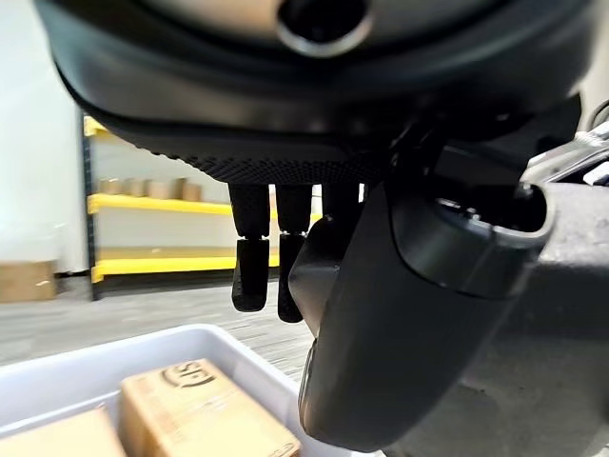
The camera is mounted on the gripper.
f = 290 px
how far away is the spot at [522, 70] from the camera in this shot 1.7 inches
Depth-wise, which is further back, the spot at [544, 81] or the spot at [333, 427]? the spot at [333, 427]
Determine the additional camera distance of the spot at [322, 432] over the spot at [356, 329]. 1.1 inches
